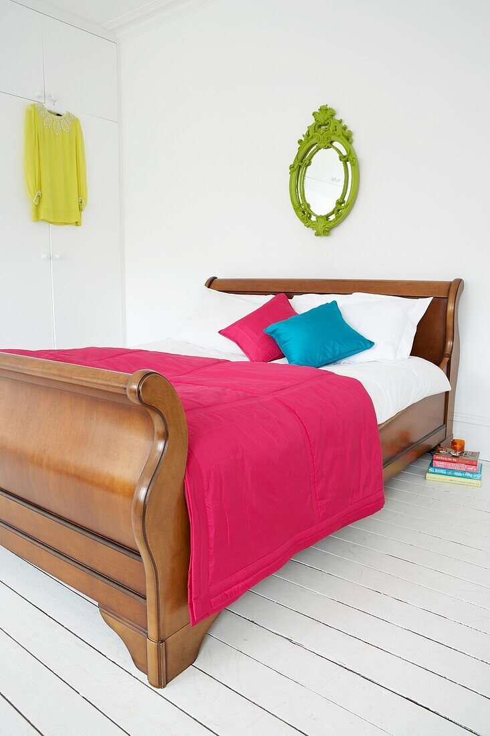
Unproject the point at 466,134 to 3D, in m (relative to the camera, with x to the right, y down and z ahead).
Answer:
(1.13, -1.18, 3.01)

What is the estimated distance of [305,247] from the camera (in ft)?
12.3

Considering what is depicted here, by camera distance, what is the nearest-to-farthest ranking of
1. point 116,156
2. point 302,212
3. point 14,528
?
point 14,528 < point 302,212 < point 116,156

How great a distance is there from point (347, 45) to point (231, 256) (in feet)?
4.83

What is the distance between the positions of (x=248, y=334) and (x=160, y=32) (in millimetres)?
2696

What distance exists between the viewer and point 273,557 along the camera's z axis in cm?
170

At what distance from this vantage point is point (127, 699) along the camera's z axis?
140 cm

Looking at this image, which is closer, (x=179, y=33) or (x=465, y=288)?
(x=465, y=288)

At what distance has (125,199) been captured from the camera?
4.82m

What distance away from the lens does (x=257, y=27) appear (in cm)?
381

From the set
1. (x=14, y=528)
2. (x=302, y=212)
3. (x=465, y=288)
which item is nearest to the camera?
(x=14, y=528)

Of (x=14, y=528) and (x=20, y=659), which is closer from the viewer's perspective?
(x=20, y=659)

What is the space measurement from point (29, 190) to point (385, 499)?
3179mm

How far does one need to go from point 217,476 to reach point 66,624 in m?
0.67

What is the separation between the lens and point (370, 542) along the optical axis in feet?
7.29

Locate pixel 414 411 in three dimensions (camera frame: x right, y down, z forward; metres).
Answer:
(0.76, 0.20, 2.69)

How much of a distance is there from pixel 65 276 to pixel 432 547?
3.33 m

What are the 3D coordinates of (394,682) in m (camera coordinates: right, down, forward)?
(0.37, 0.77, 1.46)

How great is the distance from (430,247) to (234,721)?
2580 mm

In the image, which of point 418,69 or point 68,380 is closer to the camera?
point 68,380

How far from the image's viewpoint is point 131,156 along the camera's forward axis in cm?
472

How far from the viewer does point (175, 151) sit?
4.41 metres

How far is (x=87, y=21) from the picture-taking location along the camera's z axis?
4.41 m
